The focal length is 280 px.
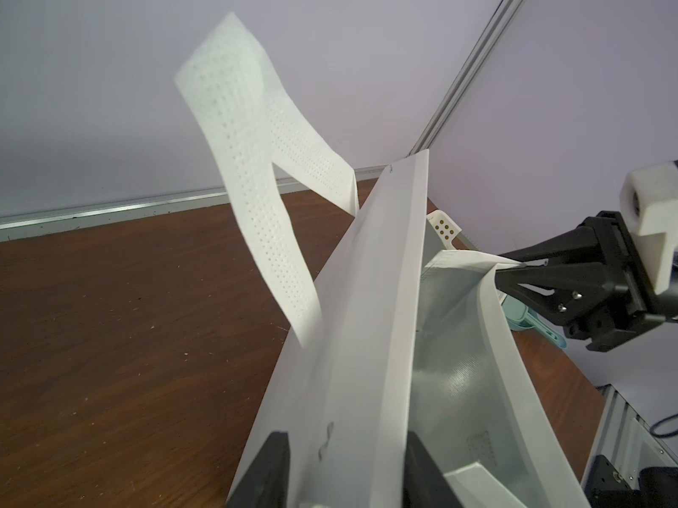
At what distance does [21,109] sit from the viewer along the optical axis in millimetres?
307

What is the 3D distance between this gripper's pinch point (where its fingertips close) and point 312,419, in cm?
1.0

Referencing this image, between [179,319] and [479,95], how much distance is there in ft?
2.395

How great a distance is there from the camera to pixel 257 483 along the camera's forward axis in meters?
0.066

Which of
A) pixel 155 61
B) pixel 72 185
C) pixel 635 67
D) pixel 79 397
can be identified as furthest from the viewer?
pixel 635 67

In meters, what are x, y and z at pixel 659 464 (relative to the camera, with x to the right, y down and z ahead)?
(0.643, 0.393, 0.540)

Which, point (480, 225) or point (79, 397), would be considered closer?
point (79, 397)

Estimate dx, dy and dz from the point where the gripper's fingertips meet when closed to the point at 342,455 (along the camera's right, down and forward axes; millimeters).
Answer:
(0, -5, -20)

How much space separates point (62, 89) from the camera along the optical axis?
0.315 metres

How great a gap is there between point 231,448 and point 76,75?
16.18 inches

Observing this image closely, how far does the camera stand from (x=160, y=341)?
34.5 cm

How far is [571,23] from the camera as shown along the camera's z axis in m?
0.521

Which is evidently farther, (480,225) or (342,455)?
(480,225)

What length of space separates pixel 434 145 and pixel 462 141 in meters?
0.074

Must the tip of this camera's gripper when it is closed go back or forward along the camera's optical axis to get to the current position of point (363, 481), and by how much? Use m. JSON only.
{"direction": "back", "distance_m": 0.027}

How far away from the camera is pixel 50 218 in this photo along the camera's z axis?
37.6 centimetres

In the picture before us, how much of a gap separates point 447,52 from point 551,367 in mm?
643

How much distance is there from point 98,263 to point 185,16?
297 millimetres

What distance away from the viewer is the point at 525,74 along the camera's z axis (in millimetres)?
586

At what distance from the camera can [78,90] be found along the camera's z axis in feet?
1.061

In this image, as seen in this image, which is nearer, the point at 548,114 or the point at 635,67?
the point at 635,67

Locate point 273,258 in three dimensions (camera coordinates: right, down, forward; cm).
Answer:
(-2.4, 0.2, 10.6)

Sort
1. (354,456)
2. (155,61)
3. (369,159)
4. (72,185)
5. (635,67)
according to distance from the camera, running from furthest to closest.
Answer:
(369,159) > (635,67) > (72,185) > (155,61) > (354,456)

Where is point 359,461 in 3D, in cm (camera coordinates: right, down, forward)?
(0.5, 4.9, 6.9)

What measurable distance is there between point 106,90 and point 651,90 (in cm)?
78.1

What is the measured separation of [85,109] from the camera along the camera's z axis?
0.337m

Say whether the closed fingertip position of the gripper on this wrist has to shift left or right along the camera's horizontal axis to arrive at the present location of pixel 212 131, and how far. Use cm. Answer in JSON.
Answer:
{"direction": "left", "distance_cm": 3.4}
